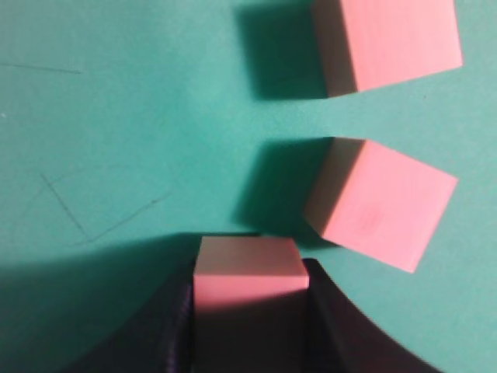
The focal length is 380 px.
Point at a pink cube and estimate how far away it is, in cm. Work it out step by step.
Position in the image: (377, 43)
Edges: (320, 48), (457, 26)
Size in the image = sqrt((457 - 320)^2 + (48 - 26)^2) = 139 px
Actual size: about 3.9 cm
Depth = focal length * actual size / size in the image = 380 * 3.9 / 139 = 10.7 cm
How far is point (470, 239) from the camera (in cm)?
14.5
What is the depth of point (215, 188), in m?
0.135
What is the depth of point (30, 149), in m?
0.129
